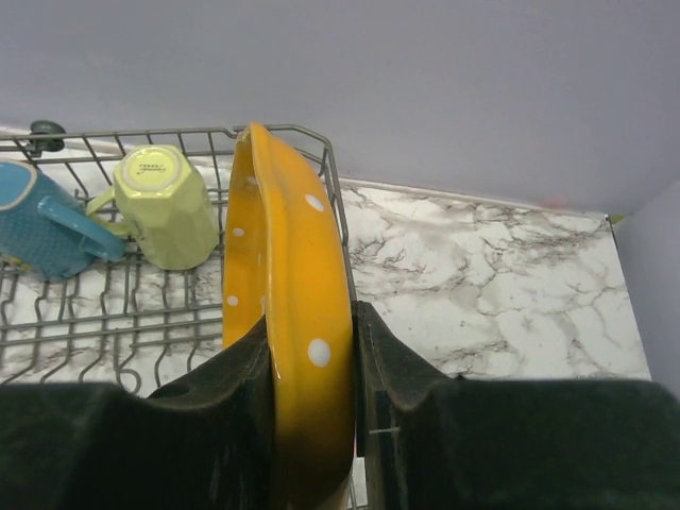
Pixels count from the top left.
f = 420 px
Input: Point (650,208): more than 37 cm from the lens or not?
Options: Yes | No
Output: Yes
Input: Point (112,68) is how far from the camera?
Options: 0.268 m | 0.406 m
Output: 0.406 m
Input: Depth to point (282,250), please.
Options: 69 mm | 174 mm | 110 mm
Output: 110 mm
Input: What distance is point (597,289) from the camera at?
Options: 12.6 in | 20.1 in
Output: 20.1 in
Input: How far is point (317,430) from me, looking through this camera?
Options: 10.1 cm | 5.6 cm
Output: 10.1 cm
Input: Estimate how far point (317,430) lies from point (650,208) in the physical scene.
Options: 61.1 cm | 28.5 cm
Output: 61.1 cm
